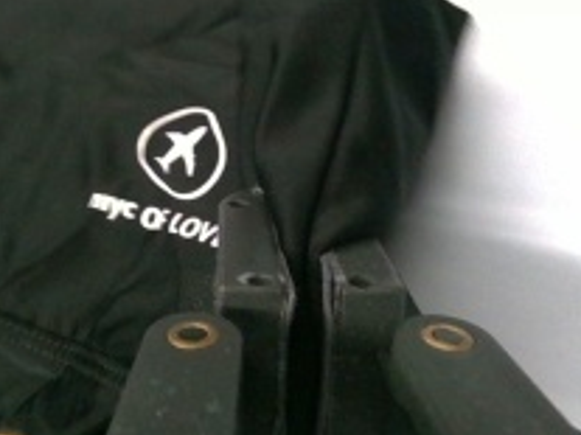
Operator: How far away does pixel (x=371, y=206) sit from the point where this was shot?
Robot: 11.1 centimeters
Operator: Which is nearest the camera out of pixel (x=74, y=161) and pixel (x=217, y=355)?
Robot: pixel (x=217, y=355)
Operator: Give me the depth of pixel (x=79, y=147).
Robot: 20.7 centimeters
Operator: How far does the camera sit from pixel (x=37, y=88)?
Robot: 22.5 centimeters
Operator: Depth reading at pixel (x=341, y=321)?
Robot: 8.2 centimeters
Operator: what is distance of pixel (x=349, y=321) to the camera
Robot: 8.2 centimeters
